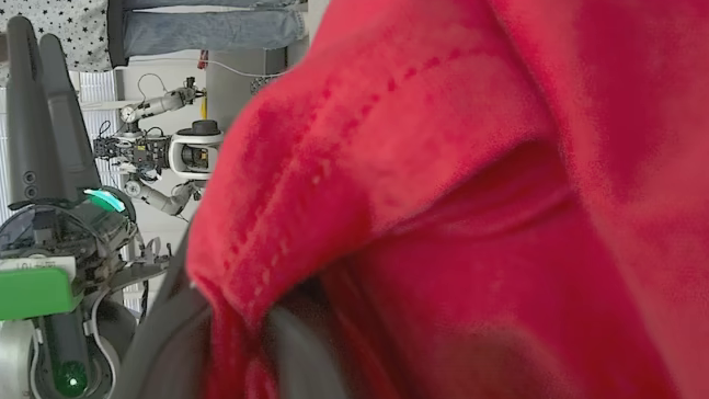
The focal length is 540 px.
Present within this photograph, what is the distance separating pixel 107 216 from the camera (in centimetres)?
24.5

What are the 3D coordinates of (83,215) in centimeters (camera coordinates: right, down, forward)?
(-12.3, 0.8, 22.8)

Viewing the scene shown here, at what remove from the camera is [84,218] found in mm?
227

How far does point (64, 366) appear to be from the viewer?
0.229 meters

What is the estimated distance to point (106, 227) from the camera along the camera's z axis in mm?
241

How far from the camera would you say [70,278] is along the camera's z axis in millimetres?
209

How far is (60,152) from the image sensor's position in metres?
0.218

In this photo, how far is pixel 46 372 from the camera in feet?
0.745

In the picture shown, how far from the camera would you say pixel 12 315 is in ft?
0.646

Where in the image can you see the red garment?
[507,160]
